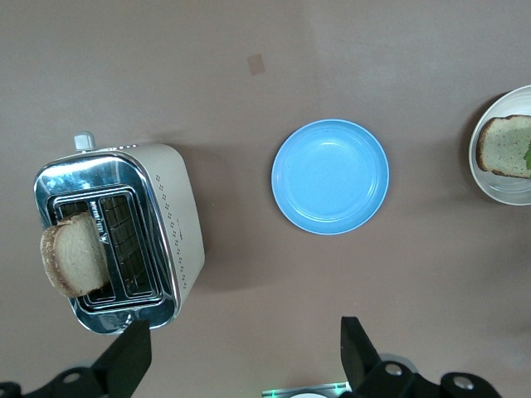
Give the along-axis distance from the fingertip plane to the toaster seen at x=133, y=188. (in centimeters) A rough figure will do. Around 23cm to go.
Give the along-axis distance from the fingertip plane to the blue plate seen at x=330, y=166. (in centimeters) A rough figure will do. Around 40cm to go.
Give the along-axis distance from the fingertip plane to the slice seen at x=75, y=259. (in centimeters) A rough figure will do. Around 23cm to go.
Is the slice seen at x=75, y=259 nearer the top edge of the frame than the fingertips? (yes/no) Yes.
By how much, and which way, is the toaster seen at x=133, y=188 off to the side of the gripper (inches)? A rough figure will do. 6in left to line up with the toaster seen at x=133, y=188.
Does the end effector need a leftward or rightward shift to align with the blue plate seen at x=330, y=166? I'd say right.
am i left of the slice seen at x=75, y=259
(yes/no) No
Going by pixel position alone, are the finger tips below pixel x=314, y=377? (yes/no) No.
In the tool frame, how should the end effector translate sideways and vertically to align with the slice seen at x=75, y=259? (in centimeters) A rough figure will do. In the end effector's frame, pointing the fingers straight at the slice seen at x=75, y=259 calls for a shift of 23cm left and 3cm down.
